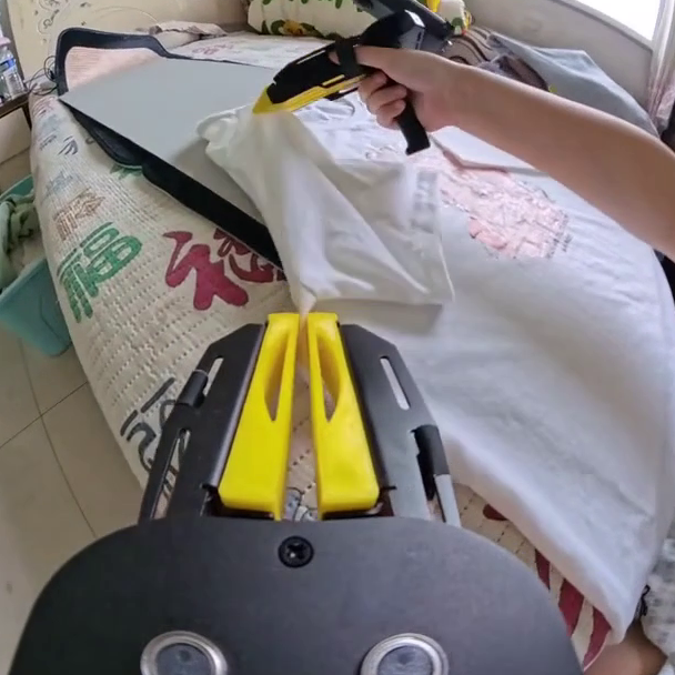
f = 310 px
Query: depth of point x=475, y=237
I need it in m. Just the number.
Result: 0.26
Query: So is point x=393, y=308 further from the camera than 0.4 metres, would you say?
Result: No
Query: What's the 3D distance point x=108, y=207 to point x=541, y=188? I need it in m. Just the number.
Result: 0.54
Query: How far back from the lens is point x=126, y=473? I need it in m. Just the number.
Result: 0.53
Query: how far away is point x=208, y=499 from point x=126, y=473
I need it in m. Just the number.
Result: 0.68
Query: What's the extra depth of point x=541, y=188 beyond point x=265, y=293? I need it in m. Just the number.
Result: 0.12
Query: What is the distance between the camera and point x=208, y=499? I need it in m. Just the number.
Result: 0.06
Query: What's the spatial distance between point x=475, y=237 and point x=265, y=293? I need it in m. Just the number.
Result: 0.20
